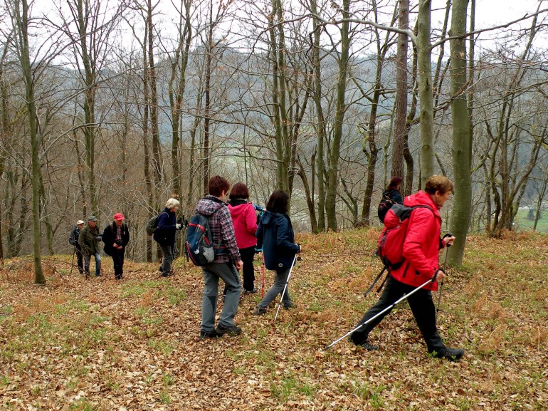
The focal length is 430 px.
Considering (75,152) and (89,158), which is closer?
(89,158)

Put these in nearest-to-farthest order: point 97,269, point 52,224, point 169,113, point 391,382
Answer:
1. point 391,382
2. point 97,269
3. point 169,113
4. point 52,224

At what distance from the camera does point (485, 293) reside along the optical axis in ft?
26.2

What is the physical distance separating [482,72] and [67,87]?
11.3m

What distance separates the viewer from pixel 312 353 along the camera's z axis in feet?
18.4

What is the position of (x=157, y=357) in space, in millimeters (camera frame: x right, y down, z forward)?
(-1530, 1990, 5625)

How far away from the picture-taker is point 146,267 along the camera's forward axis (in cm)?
1397

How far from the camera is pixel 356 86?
59.9 ft

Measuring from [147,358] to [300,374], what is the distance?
78.9 inches

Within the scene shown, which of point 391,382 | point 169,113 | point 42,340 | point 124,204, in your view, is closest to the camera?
point 391,382

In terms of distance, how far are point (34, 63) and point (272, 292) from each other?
24.6 feet

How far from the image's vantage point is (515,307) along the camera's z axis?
7358 mm

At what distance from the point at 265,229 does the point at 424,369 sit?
2.91 m

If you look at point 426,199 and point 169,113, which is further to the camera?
point 169,113

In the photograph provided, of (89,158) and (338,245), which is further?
(89,158)

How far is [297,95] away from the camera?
56.9 ft

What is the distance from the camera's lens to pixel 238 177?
33.2m

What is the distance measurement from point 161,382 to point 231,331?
145 centimetres

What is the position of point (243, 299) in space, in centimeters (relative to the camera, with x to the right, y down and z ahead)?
(-57, 170, 783)

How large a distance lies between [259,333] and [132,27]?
53.0ft

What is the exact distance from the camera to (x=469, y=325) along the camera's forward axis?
6.41 meters

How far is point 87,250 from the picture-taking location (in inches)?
473

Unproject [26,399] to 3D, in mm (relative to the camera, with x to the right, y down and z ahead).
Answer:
(-2529, 1978, 4335)
